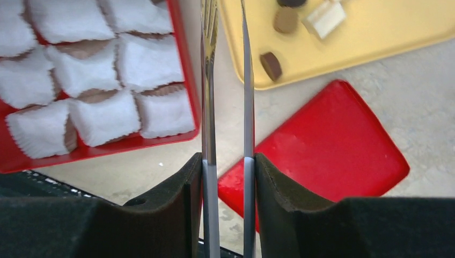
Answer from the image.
[request] How far back from the lens is the yellow tray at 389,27?
[reply] 29.8 cm
[request] If I'm looking through this camera, how far away is the shallow red box at 16,162?
[reply] 29.0 cm
[request] which way to nudge the arm for the shallow red box at 16,162, left or right
[reply] left
[request] lateral offset of the yellow tray from the end effector's fingertips.
[reply] right by 20.6 cm
